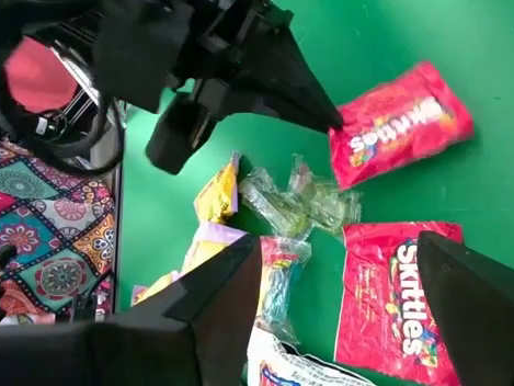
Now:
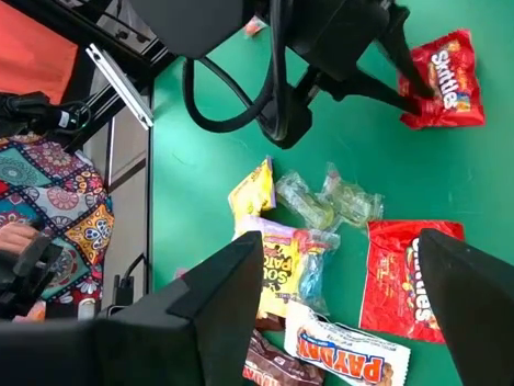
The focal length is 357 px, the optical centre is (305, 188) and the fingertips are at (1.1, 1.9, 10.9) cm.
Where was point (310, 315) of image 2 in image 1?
[274, 345]
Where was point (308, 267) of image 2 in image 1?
[273, 283]
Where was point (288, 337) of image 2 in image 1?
[251, 372]
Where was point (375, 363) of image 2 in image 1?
out of view
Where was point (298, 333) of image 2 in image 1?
[260, 369]
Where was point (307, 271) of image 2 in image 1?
[271, 289]
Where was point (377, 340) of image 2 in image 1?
[355, 380]
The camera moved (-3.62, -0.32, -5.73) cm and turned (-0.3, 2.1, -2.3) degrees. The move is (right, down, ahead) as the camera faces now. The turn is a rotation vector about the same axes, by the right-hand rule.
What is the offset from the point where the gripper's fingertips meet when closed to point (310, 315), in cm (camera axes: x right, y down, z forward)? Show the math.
Same point in image 1: (274, 345)
Lens distortion: small
Without the rotation = (274, 345) rotated by (0.3, -2.1, 2.3) degrees = (255, 342)
Parallax in x = 255 − 310 = -55 px
Pixels from centre = 255 − 305 = -50 px
Depth = (focal length × move right − pixels from centre × move ahead) ÷ parallax = (357 × (-3.62) − (-50) × (-5.73)) ÷ (-55) = (-1292.34 − 286.5) ÷ (-55) = -1578.84 ÷ (-55) = 28.7 cm
Right of the camera = (x − centre x) × depth ÷ focal length = (310 − 305) × 28.7 ÷ 357 = 0.4 cm
Down from the camera = (y − centre y) × depth ÷ focal length = (315 − 188) × 28.7 ÷ 357 = 10.2 cm
From the fingertips = (right, down, depth) − fingertips = (0.4, 10.2, 28.7) − (1.1, 1.9, 10.9) = (-0.7, 8.3, 17.8) cm
Between the fingers? no
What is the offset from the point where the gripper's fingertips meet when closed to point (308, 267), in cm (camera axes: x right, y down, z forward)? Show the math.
Same point in image 1: (273, 283)
Lens distortion: small
Without the rotation = (273, 283) rotated by (0.3, -2.1, 2.3) degrees = (256, 280)
Parallax in x = 256 − 308 = -52 px
Pixels from centre = 256 − 305 = -49 px
Depth = (focal length × move right − pixels from centre × move ahead) ÷ parallax = (357 × (-3.62) − (-49) × (-5.73)) ÷ (-52) = (-1292.34 − 280.77) ÷ (-52) = -1573.11 ÷ (-52) = 30.3 cm
Right of the camera = (x − centre x) × depth ÷ focal length = (308 − 305) × 30.3 ÷ 357 = 0.3 cm
Down from the camera = (y − centre y) × depth ÷ focal length = (267 − 188) × 30.3 ÷ 357 = 6.7 cm
From the fingertips = (right, down, depth) − fingertips = (0.3, 6.7, 30.3) − (1.1, 1.9, 10.9) = (-0.8, 4.8, 19.4) cm
Between the fingers? no
